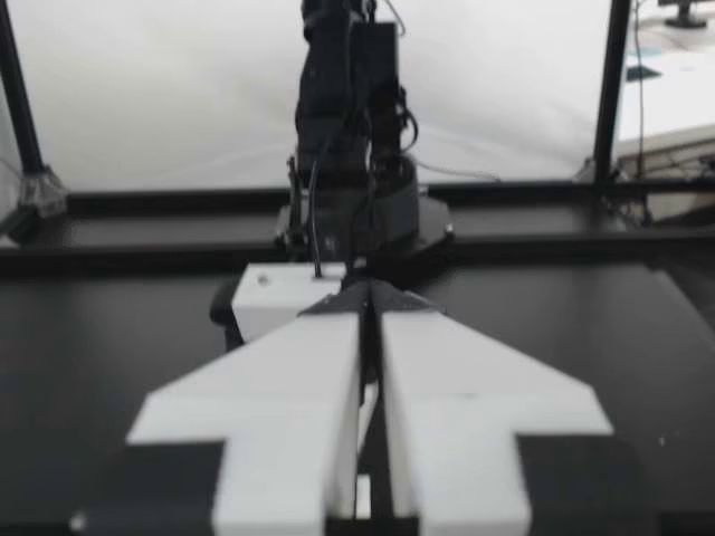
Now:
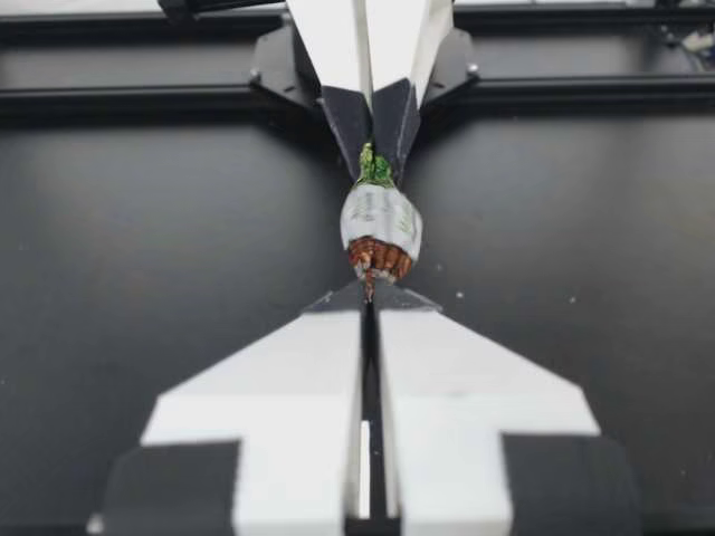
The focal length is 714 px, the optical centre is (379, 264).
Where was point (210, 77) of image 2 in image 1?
[243, 239]
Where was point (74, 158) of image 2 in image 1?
[136, 298]
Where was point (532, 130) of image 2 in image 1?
[499, 275]
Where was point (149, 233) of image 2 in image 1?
[198, 352]
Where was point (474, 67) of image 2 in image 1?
[450, 228]
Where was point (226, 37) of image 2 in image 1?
[254, 209]
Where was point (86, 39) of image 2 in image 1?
[142, 211]
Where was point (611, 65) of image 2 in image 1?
[564, 227]
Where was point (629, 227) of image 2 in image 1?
[575, 344]
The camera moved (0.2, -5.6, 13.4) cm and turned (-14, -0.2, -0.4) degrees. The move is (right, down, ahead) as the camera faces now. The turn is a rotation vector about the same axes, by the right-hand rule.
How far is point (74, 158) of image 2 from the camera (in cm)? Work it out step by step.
In image 1: (136, 298)
Lens distortion: small
Without the rotation = (136, 298) rotated by (14, 0.2, 0.4) degrees = (135, 120)
Parallax in x = 135 − 74 = 61 px
Pixels from centre = 135 − 379 = -244 px
Depth = (focal length × move right − pixels from centre × move ahead) ÷ parallax = (714 × 0.2 − (-244) × 13.4) ÷ 61 = (142.8 − (-3269.6)) ÷ 61 = 3412.4 ÷ 61 = 55.9 cm
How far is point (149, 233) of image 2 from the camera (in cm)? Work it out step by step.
In image 1: (198, 352)
Lens distortion: small
Without the rotation = (198, 352) rotated by (14, 0.2, 0.4) degrees = (201, 175)
Parallax in y = 175 − 233 = -58 px
Pixels from centre = 175 − 264 = -89 px
Depth = (focal length × move down − pixels from centre × move ahead) ÷ parallax = (714 × (-5.6) − (-89) × 13.4) ÷ (-58) = (-3998.4 − (-1192.6)) ÷ (-58) = -2805.8 ÷ (-58) = 48.4 cm
